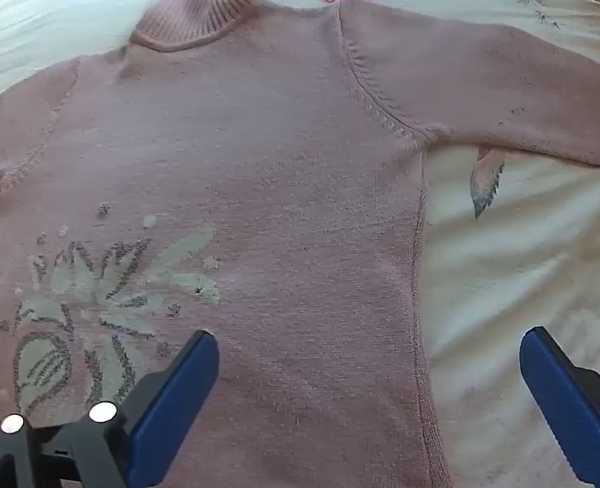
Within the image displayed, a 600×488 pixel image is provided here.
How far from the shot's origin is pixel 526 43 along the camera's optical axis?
29.4cm

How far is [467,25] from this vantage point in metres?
0.310

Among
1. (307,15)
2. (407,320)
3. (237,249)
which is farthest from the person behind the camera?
(307,15)

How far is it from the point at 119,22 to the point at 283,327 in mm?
458

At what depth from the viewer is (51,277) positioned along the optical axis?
12.01 inches

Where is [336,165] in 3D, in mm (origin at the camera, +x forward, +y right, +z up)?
(303, 29, 65)

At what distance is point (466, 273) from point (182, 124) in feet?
0.950

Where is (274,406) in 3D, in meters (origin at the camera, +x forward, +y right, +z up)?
(0.254, -0.022, -0.116)

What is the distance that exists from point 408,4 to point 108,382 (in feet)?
1.551

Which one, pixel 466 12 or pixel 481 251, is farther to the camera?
pixel 466 12

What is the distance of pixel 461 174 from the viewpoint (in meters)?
0.288

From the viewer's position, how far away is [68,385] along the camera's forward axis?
27.2cm

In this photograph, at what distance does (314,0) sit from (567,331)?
1.407 ft

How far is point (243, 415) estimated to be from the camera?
25.4 cm

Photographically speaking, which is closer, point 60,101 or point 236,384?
point 236,384

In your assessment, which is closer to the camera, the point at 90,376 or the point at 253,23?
the point at 90,376

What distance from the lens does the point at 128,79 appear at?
0.374 meters

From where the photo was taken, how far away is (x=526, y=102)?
29.4 centimetres

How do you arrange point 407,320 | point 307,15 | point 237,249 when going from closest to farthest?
point 407,320
point 237,249
point 307,15

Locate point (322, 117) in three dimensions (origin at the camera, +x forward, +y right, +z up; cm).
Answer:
(31.7, 1.8, 11.1)

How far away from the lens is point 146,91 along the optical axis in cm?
36.5

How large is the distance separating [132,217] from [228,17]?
0.233m

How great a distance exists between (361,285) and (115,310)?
0.207 m
